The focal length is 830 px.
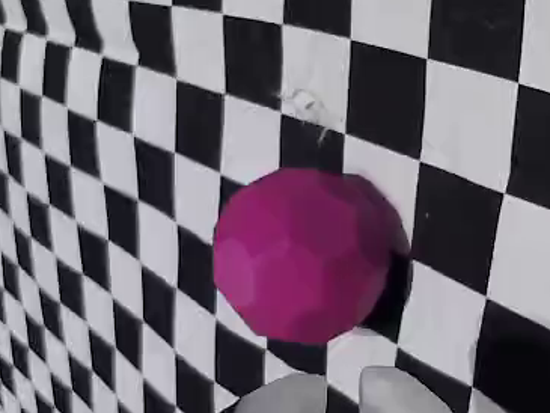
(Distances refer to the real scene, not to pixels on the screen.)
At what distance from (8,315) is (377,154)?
24.9cm

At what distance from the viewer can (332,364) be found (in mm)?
187

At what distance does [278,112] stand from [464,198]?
0.053 meters

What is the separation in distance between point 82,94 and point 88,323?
87mm

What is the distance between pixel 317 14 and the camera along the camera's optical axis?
167 mm

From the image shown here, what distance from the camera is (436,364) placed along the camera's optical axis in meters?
0.161

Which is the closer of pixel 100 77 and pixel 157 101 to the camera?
pixel 157 101

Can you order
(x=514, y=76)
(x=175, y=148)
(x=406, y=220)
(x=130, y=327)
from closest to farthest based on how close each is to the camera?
(x=514, y=76), (x=406, y=220), (x=175, y=148), (x=130, y=327)

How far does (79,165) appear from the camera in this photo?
26.3 centimetres

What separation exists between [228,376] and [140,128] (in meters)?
0.072

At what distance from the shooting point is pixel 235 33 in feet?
0.615

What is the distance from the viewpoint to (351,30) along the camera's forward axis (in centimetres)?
16.0

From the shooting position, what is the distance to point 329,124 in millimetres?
171

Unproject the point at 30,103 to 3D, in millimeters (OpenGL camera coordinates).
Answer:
(-87, 38, -282)

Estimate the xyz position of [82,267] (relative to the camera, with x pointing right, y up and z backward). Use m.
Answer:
(-0.067, -0.021, -0.282)

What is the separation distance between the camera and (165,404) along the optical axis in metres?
0.254

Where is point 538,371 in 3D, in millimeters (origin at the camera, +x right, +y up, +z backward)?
(48, -30, -142)

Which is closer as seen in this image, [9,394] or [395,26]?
[395,26]

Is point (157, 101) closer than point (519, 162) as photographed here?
No

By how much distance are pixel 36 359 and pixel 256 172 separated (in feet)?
0.638

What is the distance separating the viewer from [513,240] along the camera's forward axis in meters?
0.141

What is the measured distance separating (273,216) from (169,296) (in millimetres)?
98

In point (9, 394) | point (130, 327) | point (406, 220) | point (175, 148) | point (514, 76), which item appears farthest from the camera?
point (9, 394)
